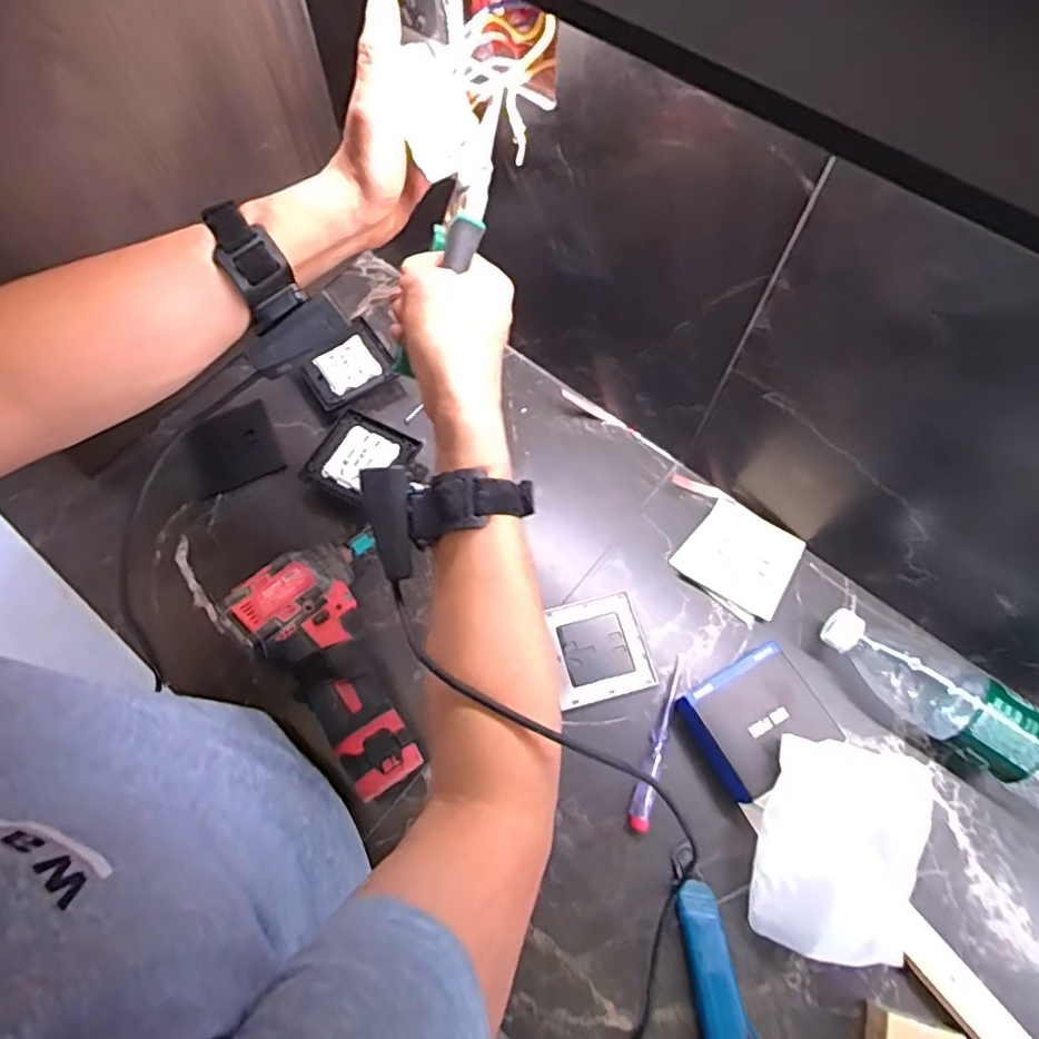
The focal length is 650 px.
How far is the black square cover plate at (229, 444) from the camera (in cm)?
63.8
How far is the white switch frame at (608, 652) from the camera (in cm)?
55.7
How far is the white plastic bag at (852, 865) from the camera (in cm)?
47.9
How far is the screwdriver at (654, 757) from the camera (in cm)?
52.4
